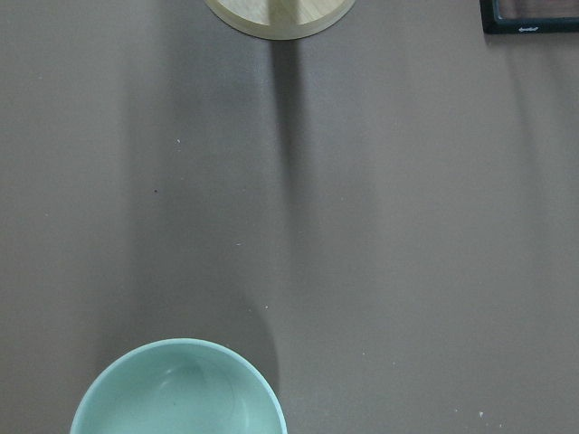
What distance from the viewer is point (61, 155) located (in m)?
0.33

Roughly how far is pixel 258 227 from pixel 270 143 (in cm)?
6.9

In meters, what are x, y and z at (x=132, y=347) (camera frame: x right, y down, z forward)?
(-0.120, 0.100, 0.318)

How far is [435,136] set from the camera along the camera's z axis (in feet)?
1.14

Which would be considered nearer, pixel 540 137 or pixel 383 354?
pixel 383 354

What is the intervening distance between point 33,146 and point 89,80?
68 millimetres

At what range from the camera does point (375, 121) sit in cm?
34.6

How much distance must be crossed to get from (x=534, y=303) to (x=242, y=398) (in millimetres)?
240

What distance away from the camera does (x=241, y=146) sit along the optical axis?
339 millimetres

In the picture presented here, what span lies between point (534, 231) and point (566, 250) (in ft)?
0.10

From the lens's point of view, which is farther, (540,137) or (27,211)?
(540,137)

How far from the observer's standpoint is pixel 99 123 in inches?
13.23

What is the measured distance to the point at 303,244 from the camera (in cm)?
33.2

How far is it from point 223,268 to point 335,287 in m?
0.09

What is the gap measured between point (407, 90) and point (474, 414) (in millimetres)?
263

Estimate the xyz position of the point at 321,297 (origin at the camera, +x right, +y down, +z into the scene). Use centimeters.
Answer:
(2.4, 6.4, 32.7)

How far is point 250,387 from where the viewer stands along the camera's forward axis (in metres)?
0.29

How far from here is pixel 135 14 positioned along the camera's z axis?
1.142 feet

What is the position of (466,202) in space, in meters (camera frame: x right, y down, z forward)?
(0.143, -0.011, 0.341)

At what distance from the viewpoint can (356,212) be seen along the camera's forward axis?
1.103 ft

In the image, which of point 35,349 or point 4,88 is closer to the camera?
point 35,349
